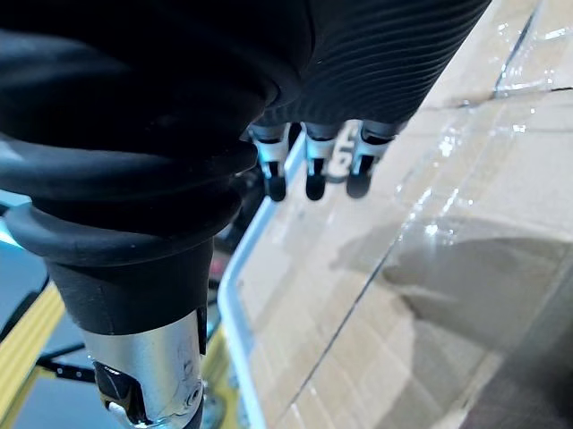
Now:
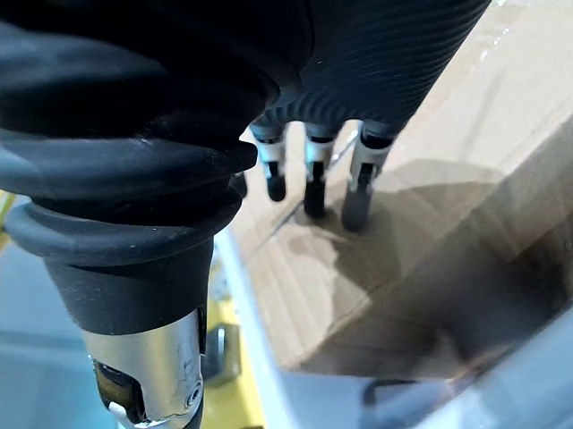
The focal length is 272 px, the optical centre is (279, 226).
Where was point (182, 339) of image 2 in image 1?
on the gripper
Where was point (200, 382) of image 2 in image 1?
on the gripper
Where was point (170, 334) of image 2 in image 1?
on the gripper
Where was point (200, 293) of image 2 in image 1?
on the gripper
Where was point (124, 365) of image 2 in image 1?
on the gripper
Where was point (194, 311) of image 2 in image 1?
on the gripper
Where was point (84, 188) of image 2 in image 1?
on the gripper
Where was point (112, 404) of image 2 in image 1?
on the gripper
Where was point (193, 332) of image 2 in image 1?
on the gripper
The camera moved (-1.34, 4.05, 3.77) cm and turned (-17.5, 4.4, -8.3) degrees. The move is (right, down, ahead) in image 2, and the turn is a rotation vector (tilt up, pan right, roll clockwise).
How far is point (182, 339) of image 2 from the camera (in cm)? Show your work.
Match in image 1: it moves with the camera, so can't triangulate
Depth: about 7.5 cm
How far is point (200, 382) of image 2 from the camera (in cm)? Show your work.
Match in image 1: it moves with the camera, so can't triangulate
Depth: about 9.6 cm
